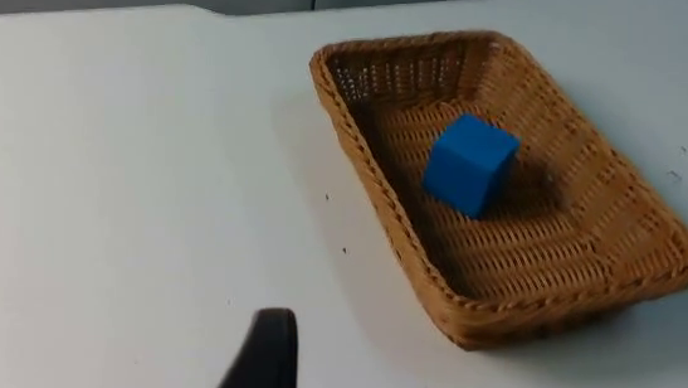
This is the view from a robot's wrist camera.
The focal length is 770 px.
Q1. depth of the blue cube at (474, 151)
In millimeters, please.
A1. The camera is separated from the blue cube at (474, 151) by 566mm.

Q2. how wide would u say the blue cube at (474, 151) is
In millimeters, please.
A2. The blue cube at (474, 151) is roughly 58mm across.

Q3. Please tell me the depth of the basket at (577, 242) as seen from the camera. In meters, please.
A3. The z-distance from the camera to the basket at (577, 242) is 0.579m.

